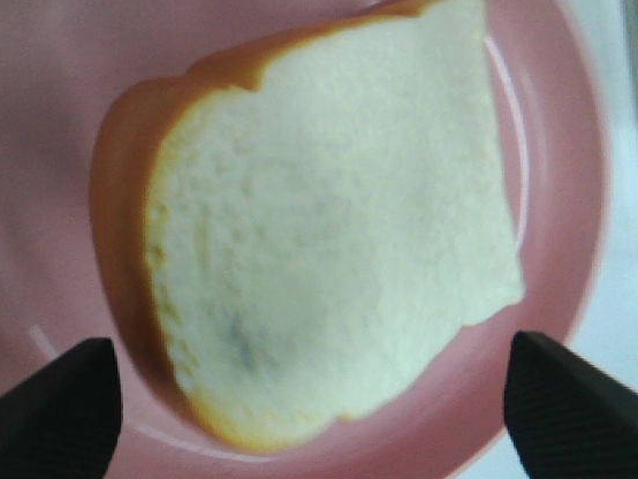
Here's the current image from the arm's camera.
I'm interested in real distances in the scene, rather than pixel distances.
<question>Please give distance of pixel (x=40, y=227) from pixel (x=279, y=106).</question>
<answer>~7.8 cm</answer>
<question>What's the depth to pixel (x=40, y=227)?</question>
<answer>~15.7 cm</answer>
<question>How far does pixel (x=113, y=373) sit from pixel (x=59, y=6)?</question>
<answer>~9.4 cm</answer>
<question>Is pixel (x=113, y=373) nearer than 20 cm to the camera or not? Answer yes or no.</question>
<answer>yes</answer>
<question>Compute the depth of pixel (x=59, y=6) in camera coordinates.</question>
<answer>~14.4 cm</answer>
